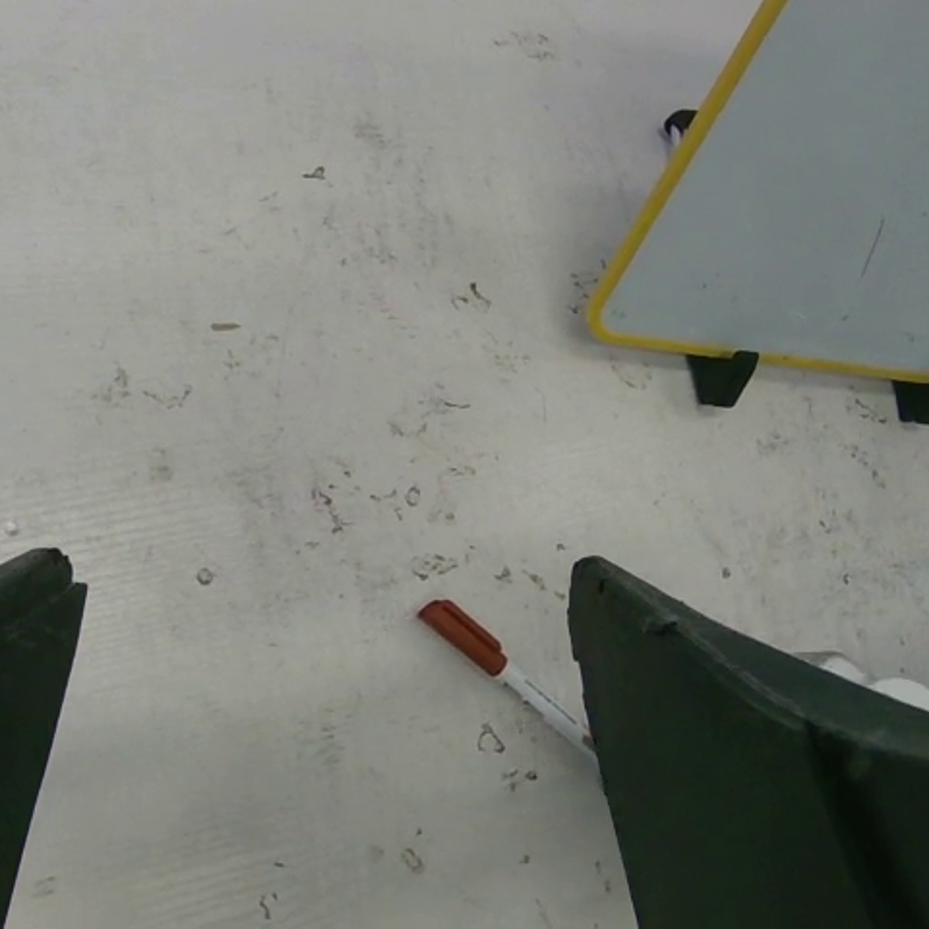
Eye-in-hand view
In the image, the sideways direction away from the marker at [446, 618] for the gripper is left.
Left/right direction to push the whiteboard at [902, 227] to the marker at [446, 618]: left.
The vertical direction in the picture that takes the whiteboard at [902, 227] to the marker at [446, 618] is down.
